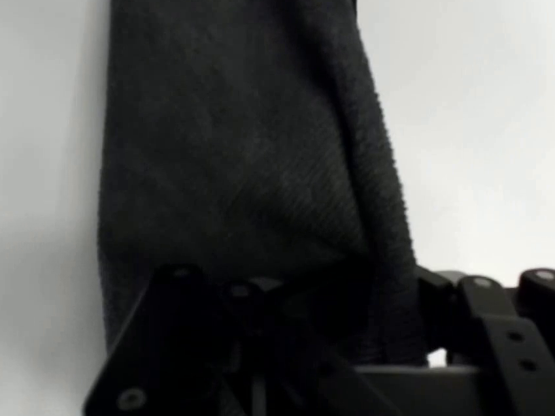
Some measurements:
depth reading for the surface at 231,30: 7.4 inches
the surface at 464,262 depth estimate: 8.6 inches
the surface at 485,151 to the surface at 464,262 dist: 2.1 inches
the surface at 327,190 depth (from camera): 6.2 inches
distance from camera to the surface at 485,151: 8.8 inches
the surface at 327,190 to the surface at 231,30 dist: 3.1 inches
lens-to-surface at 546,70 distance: 9.1 inches
